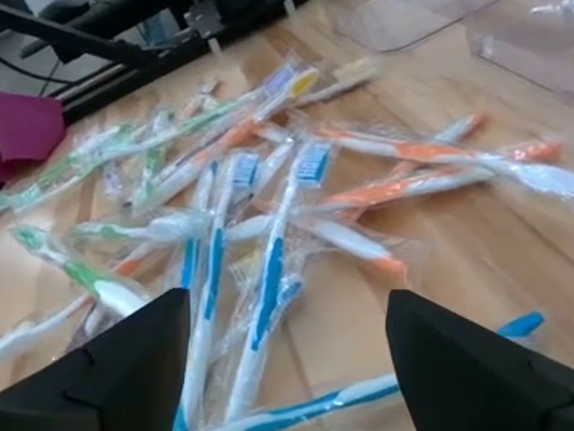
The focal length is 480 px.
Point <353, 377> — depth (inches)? 7.9 in
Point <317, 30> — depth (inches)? 21.0 in
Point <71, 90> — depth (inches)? 28.5 in
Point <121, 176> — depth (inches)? 15.9 in
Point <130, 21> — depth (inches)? 36.9 in
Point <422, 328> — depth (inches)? 3.6 in
